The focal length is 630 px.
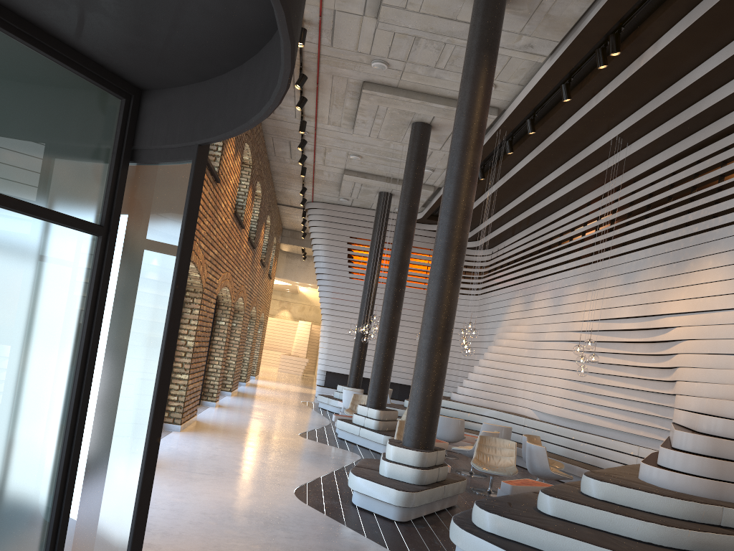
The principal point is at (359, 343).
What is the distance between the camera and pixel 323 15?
341 inches

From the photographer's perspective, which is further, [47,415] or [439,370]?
[439,370]

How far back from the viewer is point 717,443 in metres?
5.69

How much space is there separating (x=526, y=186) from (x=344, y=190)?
5641 millimetres

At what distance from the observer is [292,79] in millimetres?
10939

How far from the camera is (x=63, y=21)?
93.6 inches

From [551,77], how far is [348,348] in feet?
40.4

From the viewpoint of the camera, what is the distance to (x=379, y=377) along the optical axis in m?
11.5

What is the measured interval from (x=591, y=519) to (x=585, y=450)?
6.41 metres

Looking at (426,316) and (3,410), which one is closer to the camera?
(3,410)

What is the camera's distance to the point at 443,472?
24.0ft

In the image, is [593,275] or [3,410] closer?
[3,410]

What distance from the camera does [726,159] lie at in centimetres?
810

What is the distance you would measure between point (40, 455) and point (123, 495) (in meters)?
0.40

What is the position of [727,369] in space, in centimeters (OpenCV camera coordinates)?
(423, 29, 727)

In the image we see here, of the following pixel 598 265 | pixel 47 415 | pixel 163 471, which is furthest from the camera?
pixel 598 265

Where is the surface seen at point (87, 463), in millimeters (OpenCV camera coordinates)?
(-1283, 562, 2982)

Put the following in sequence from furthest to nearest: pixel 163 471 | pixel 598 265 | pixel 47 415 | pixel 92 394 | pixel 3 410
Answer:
pixel 598 265 → pixel 163 471 → pixel 92 394 → pixel 47 415 → pixel 3 410

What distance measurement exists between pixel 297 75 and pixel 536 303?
693 centimetres

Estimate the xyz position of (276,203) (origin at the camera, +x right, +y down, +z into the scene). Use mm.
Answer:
(-2737, -4612, 20756)

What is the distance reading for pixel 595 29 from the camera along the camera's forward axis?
24.8 ft

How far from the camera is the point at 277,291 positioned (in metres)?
40.5

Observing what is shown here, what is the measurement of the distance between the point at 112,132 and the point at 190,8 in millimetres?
972
